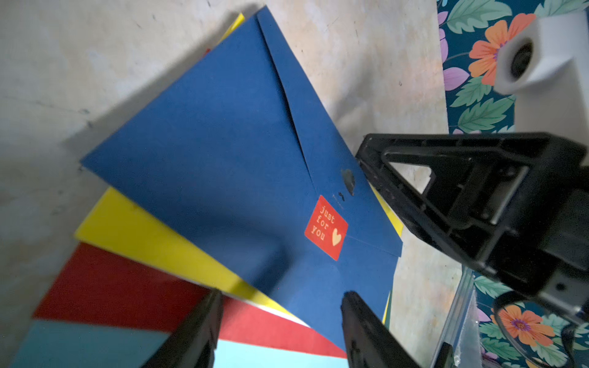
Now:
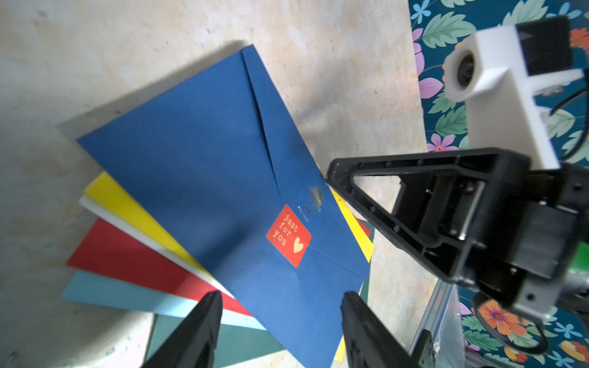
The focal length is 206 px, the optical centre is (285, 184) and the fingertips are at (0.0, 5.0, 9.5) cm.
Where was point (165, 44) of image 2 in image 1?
[151, 19]
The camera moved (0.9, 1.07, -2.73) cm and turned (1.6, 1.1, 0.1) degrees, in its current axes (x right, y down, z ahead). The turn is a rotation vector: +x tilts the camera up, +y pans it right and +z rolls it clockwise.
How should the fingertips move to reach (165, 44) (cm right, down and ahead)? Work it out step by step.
In image 1: (151, 19)
Lens distortion: small
Without the rotation = (151, 19) rotated by (-1.6, -1.1, -0.1) degrees = (148, 26)
Disparity in y = 26 - 44 = -18 px
Pixels from centre = 26 - 184 = -158 px
Depth = (focal length × move down - pixels from centre × move ahead) / disparity = (206 × 1.07 - (-158) × (-2.73)) / (-18) = (220.42 - 431.34) / (-18) = -210.92 / (-18) = 11.7 cm
Right of the camera ≈ -6.8 cm
Down from the camera ≈ -7.5 cm
From the fingertips = (right, down, depth) - fingertips = (-6.8, -7.5, 11.7) - (0.0, 5.0, 9.5) = (-6.8, -12.5, 2.2) cm
Between the fingers? no
